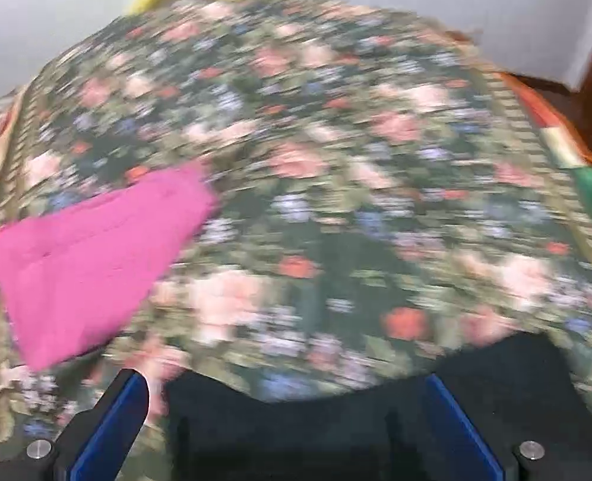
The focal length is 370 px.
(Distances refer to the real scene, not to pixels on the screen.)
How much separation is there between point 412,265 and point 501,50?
1.833 meters

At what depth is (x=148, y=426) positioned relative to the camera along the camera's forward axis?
0.194 metres

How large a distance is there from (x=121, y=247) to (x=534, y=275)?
0.396 metres

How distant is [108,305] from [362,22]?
521 millimetres

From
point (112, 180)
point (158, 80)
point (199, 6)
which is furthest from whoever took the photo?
point (199, 6)

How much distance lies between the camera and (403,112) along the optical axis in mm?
430

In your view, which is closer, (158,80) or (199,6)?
(158,80)

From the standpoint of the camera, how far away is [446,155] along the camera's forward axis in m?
0.389

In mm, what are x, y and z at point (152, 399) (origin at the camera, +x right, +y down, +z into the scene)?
(-93, 101, 207)

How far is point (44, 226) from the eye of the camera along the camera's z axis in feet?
1.066

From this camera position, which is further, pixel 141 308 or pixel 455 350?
pixel 141 308

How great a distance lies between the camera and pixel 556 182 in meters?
0.340

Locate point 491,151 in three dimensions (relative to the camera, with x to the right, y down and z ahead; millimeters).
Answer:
(235, -112, 388)

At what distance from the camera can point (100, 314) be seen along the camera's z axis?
286 mm

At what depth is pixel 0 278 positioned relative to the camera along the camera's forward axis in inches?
11.31

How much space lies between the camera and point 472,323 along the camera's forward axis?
9.96 inches

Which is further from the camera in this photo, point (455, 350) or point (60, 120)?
point (60, 120)

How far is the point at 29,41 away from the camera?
94.4cm

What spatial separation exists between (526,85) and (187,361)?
86.85 inches

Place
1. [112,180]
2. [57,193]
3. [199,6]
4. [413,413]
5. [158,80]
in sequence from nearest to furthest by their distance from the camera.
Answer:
[413,413], [57,193], [112,180], [158,80], [199,6]

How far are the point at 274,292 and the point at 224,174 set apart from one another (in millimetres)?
159

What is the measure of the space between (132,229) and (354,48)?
0.389 metres

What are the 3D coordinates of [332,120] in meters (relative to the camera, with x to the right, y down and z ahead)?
(0.040, -0.131, 0.383)
